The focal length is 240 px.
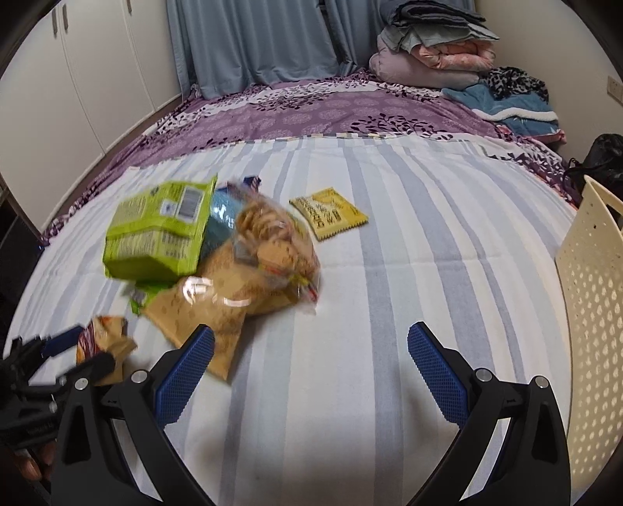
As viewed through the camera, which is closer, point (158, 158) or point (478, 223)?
point (478, 223)

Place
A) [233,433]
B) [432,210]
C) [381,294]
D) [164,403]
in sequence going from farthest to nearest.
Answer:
[432,210] > [381,294] > [233,433] > [164,403]

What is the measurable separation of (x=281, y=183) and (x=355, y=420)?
28.4 cm

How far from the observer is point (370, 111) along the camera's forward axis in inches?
26.97

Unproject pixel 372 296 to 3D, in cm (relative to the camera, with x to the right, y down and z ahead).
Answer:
(4.8, 3.1, 17.9)

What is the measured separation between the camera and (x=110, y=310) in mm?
199

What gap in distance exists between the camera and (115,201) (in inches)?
16.79

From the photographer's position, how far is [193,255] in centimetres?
15.8

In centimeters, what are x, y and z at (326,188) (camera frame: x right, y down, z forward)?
(1.9, -8.3, 28.7)

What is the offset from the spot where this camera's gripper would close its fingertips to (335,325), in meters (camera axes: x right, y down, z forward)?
(0.017, 0.013, 0.039)

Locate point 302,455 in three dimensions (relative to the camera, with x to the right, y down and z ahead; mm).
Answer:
(-5, 122, 109)

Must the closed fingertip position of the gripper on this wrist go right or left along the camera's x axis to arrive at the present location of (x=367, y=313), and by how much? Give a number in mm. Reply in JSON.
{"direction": "right", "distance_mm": 41}

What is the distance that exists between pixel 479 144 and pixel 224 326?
749mm

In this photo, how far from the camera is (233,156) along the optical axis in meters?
0.541

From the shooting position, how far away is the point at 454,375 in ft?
0.215

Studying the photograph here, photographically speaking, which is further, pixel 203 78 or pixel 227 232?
pixel 203 78

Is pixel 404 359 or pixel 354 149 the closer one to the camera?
pixel 404 359

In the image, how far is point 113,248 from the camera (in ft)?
0.523

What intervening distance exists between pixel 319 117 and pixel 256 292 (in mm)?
696

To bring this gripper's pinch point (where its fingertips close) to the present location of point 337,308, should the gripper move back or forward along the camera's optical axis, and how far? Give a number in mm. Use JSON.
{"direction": "forward", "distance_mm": 48}

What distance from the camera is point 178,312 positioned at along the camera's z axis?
0.147 metres

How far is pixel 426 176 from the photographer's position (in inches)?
11.58

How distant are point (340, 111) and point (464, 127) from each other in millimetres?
422

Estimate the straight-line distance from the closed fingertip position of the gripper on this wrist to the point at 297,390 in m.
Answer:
0.053

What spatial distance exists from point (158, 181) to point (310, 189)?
1.527 feet

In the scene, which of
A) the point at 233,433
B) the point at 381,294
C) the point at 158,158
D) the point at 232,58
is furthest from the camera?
the point at 232,58

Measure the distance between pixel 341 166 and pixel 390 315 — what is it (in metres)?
0.241
